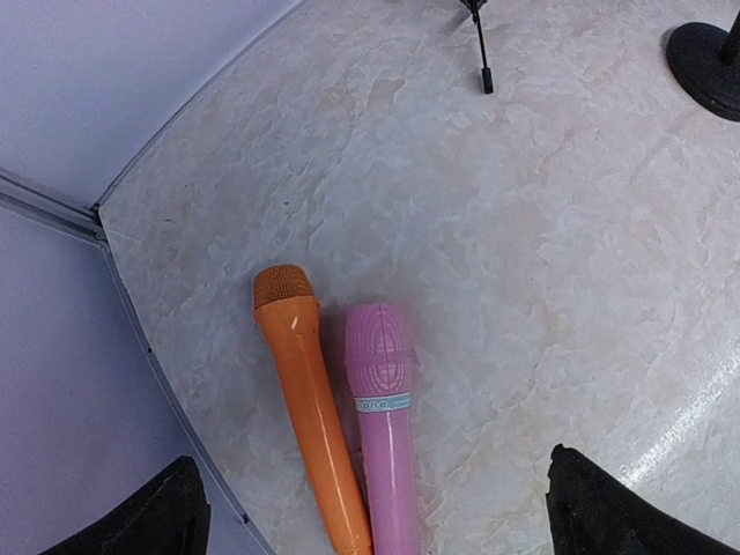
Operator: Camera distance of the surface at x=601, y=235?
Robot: approximately 265 millimetres
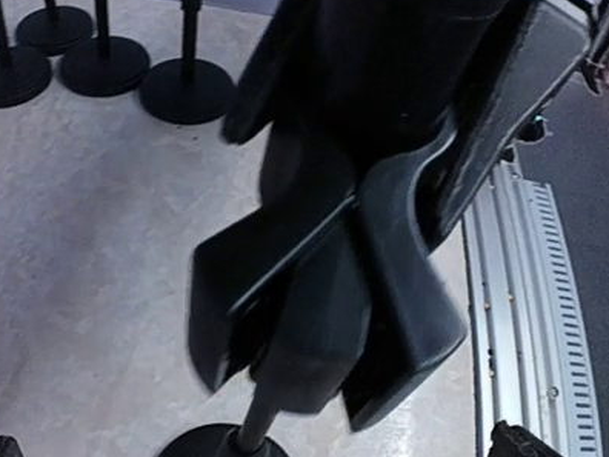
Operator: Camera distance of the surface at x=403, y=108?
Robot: approximately 122 millimetres
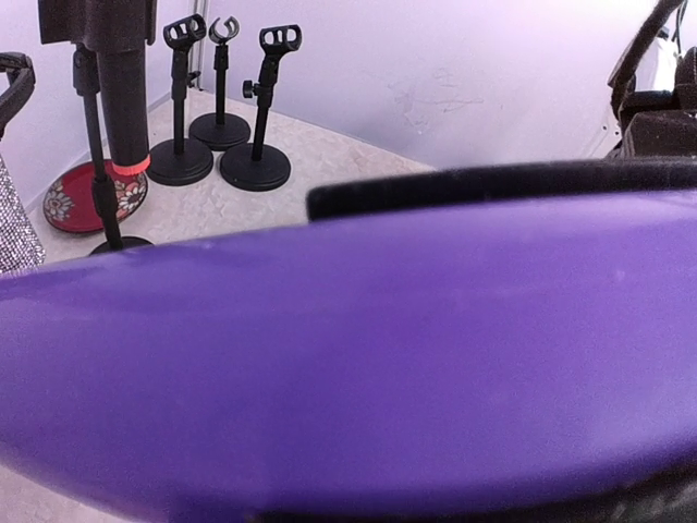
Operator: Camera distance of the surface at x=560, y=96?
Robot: approximately 637 millimetres
